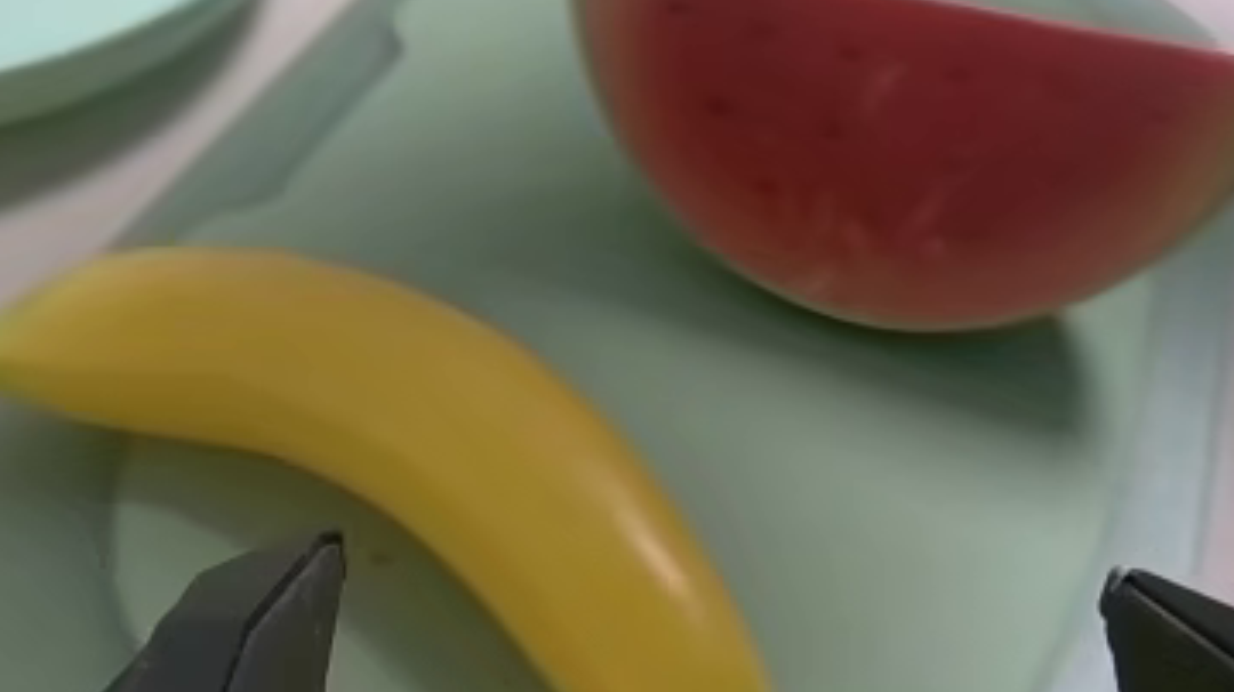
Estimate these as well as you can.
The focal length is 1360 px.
Looking through the camera, which side of the red watermelon wedge does the banana sit on, right or left? Left.
Working up from the photo's lower edge, would the banana be met sooner than the red watermelon wedge? Yes.
Suppose the camera faces due south. Is the banana on the west or east side of the red watermelon wedge? East.
